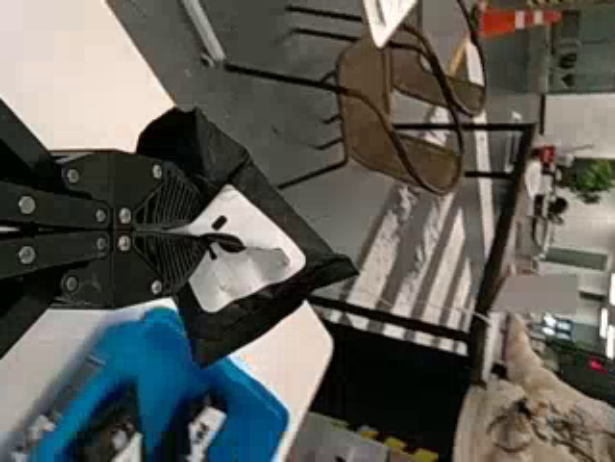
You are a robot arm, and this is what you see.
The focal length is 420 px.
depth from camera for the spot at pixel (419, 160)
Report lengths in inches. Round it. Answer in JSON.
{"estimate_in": 64}
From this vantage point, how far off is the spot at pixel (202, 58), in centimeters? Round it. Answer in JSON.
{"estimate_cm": 142}
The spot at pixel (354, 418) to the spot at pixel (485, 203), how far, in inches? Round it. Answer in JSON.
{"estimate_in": 191}
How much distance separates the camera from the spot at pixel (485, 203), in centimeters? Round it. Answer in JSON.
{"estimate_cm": 587}
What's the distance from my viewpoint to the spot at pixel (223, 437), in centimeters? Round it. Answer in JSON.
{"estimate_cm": 61}
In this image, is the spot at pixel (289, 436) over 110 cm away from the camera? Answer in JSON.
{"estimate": false}
